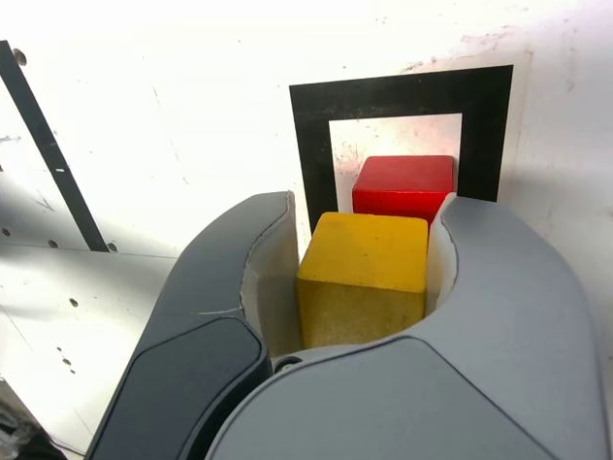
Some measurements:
Can you tell if the square near column 314, row 144 is more than 9 cm away from the camera? Write 1 for yes and 0 for no.
Answer:
1
How far is the spot at column 607, row 306 from where the picture was taken? Report lengths in centimetres.
Answer:
19.4
I'd like the distance from the camera to the spot at column 123, row 69. Report lengths in centimetres.
Answer:
20.7
closest to cam between the spot at column 135, row 91 and the spot at column 443, row 160?
Answer:
spot at column 443, row 160
